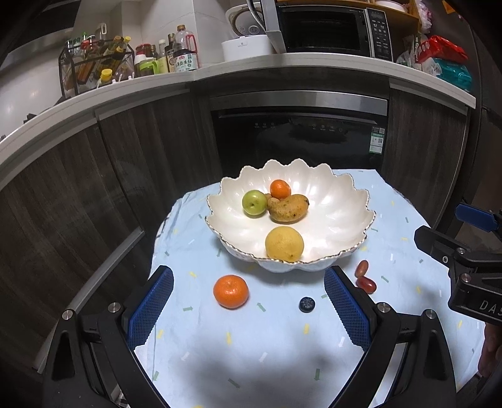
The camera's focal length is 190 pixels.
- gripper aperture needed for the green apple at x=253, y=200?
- approximately 4.7 cm
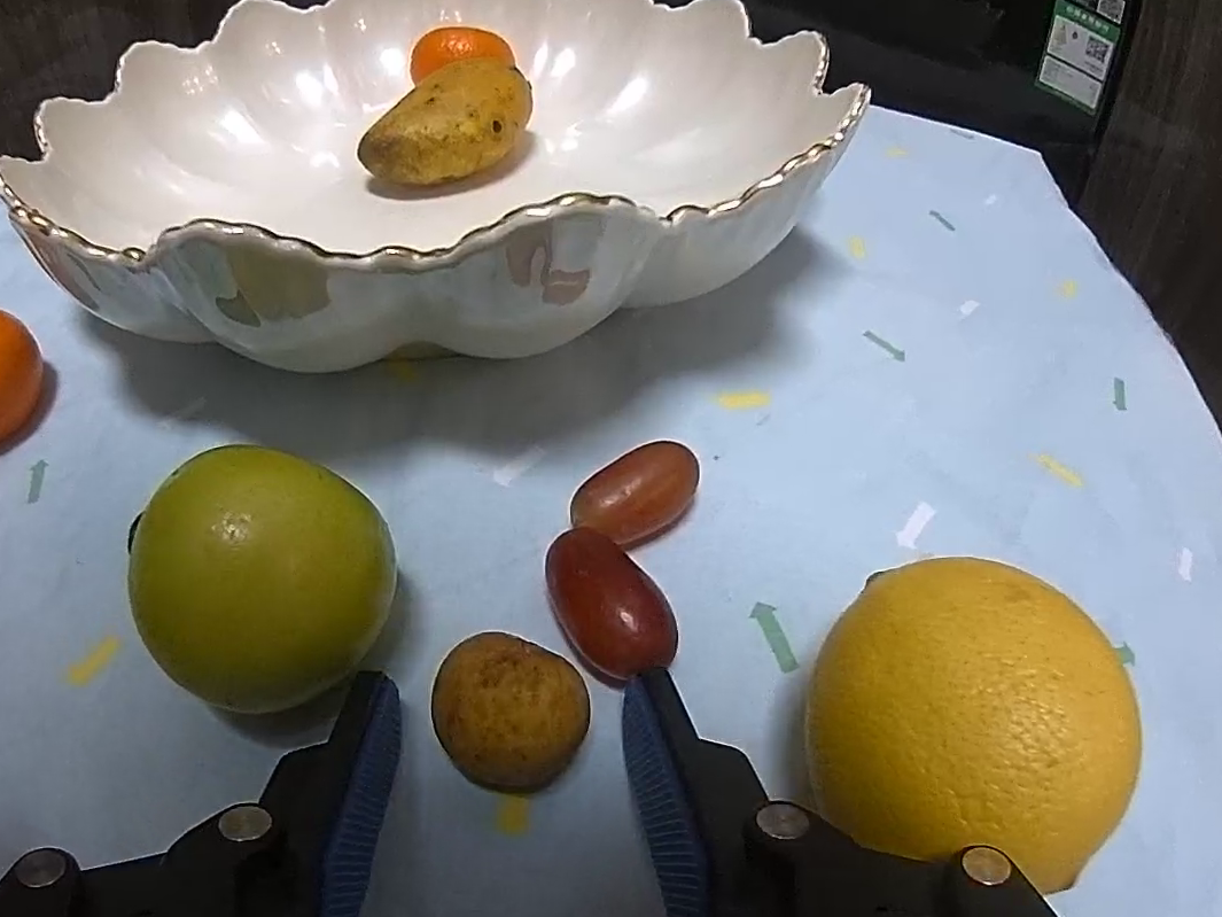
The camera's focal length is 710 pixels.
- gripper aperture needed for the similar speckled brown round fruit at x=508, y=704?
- approximately 2.6 cm
